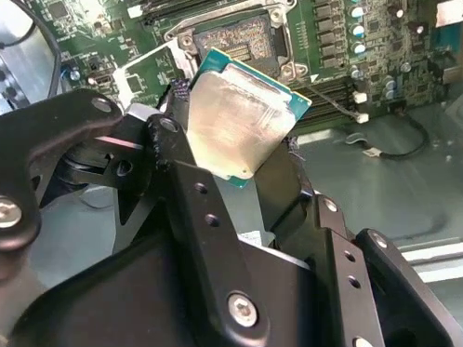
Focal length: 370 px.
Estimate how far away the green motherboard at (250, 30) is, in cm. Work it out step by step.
Real size ≈ 30.7 cm
Edge pixels: (53, 30), (460, 30)
Size in pixels = 460 − 53 = 407 px
Distance from the camera = focal length × real size ÷ size in pixels = 370 × 30.7 ÷ 407 = 27.9 cm
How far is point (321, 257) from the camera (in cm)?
9.2
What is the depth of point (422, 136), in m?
0.289
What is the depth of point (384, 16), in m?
0.275
